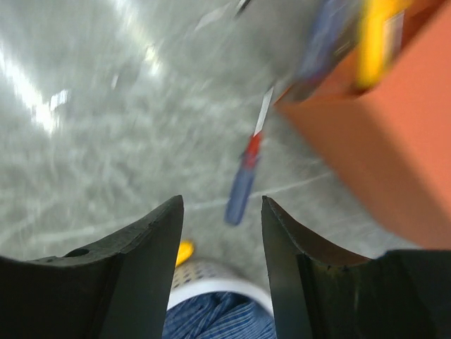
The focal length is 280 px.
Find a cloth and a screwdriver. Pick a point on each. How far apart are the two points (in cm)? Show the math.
Cloth: at (210, 316), depth ≈ 27.1 cm
Screwdriver: at (243, 181), depth ≈ 30.3 cm
Difference in the image plane ≈ 13.5 cm
Depth difference = 30.3 - 27.1 = 3.2 cm
Total distance = √(difference in the image plane² + depth difference²) = √(13.5² + 3.2²) = 13.9 cm
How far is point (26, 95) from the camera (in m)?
0.248
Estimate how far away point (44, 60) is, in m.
0.246
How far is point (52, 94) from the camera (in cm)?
25.3
